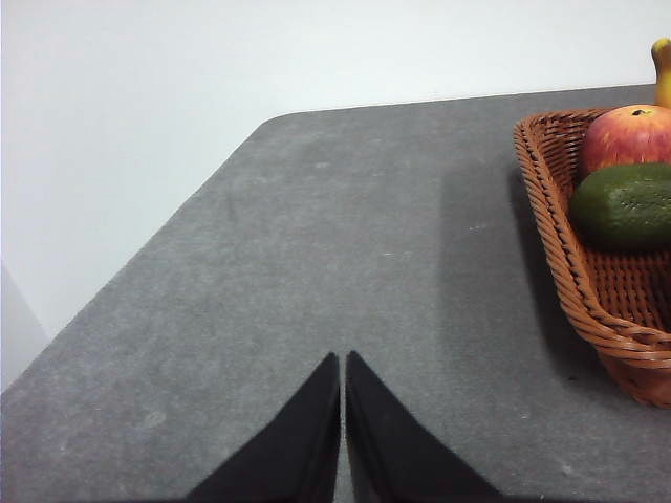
Is the apple seen at (x=629, y=135) further away from the camera than the basket seen at (x=566, y=274)? Answer in JSON.
=> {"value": true}
How far would I have to move to get from the basket seen at (x=566, y=274) to the point at (x=532, y=257) in a straight line? (Unit: mm) Answer in JSON.
=> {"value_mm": 120}
Where along the depth axis is the point at (x=532, y=257), counting from the camera? (Unit: mm) Answer in JSON.
=> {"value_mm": 349}
Is the point at (x=647, y=406) nearer to the camera than the point at (x=286, y=105), or the other way round? Answer in JSON.
=> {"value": "point at (x=647, y=406)"}
The point at (x=647, y=377) is it farther from camera than the point at (x=446, y=372)? Answer in JSON.
=> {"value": false}
What's the z-distance of the point at (x=441, y=204) from the camera? (Unit: mm) Answer in JSON.
=> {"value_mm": 434}
How far does the camera sit from the point at (x=64, y=469)? (Unit: mm) Answer in JSON.
=> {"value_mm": 250}
